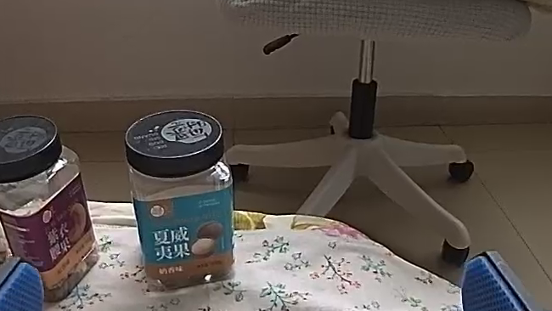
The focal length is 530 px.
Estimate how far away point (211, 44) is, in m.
1.361
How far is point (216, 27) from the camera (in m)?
1.343
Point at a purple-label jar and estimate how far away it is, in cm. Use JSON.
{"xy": [32, 209], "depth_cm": 44.4}
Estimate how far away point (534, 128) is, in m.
1.422
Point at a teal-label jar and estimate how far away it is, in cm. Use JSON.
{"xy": [180, 213], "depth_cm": 47.4}
